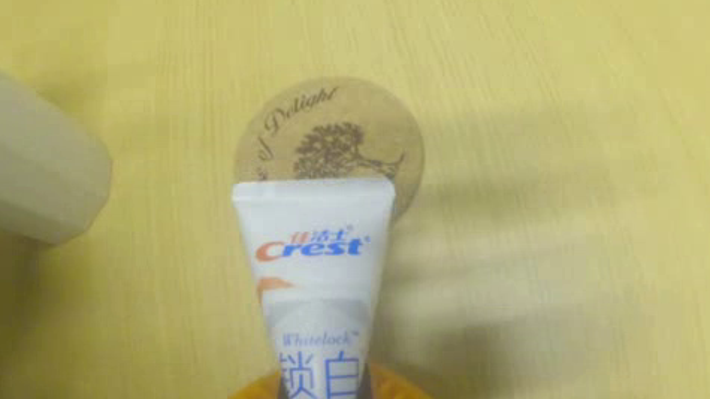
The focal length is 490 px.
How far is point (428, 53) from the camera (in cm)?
22.9
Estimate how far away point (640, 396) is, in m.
0.15
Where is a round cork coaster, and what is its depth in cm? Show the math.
Pixel: (332, 132)
Endpoints: (252, 120), (423, 157)
Apparent span = sqrt((423 - 252)**2 + (157 - 120)**2) = 175 px
True span ~ 8.2 cm
Depth = focal length * true span / apparent span = 490 * 8.2 / 175 = 23.0 cm
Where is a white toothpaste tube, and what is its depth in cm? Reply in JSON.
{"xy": [326, 319], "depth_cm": 12.6}
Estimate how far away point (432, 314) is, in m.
0.18
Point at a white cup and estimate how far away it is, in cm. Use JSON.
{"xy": [20, 177], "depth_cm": 17.3}
